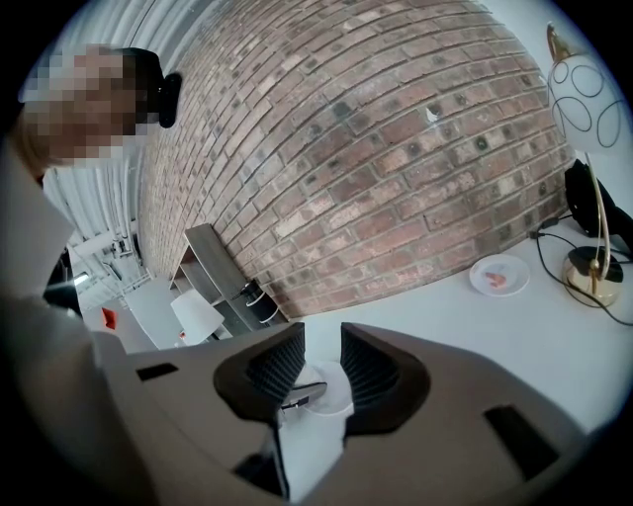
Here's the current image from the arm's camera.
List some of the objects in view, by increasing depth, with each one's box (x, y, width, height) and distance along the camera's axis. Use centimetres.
- white lampshade: [171, 290, 54, 55], 41.6 cm
- black cylindrical container: [235, 280, 44, 44], 51.7 cm
- grey wooden shelf: [170, 224, 97, 115], 51.8 cm

